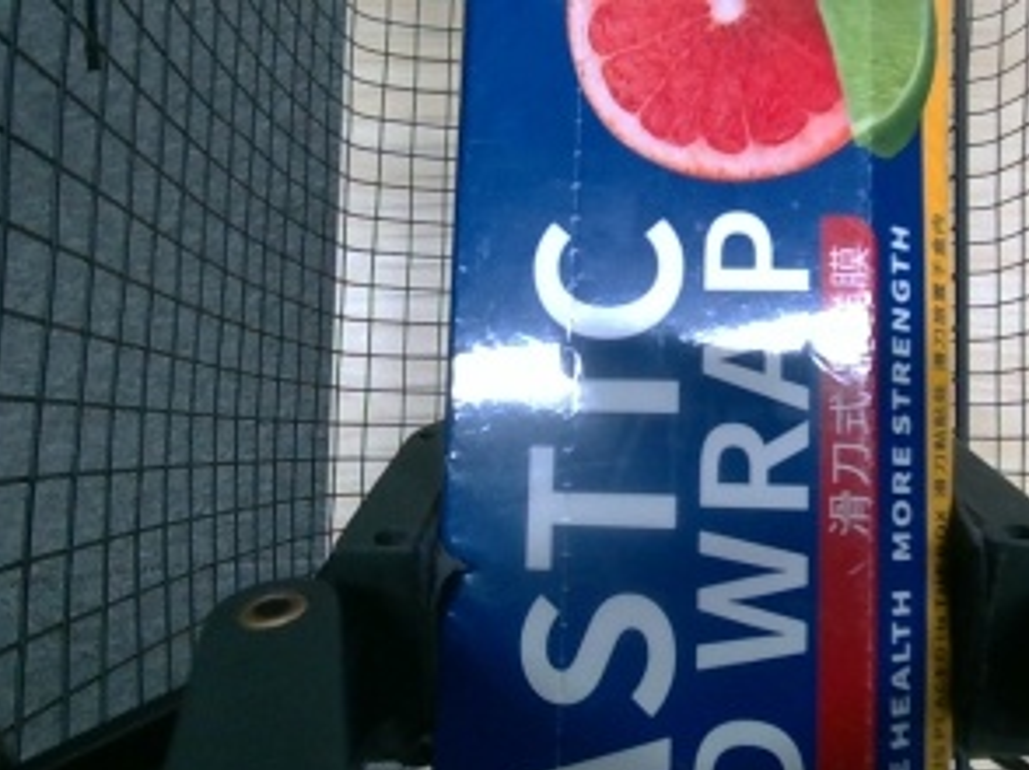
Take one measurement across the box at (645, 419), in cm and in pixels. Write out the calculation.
True span: about 4.9 cm
Endpoints: (451, 418), (945, 421)
Apparent span = sqrt((945 - 451)^2 + (421 - 418)^2) = 494 px
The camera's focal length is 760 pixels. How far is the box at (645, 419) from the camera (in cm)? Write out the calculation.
Distance from the camera = focal length * true span / apparent span = 760 * 4.9 / 494 = 7.5 cm
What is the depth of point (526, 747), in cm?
7.4
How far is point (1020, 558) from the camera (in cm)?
7.1
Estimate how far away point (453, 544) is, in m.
0.076
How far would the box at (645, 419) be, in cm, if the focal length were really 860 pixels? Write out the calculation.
Distance from the camera = focal length * true span / apparent span = 860 * 4.9 / 494 = 8.5 cm
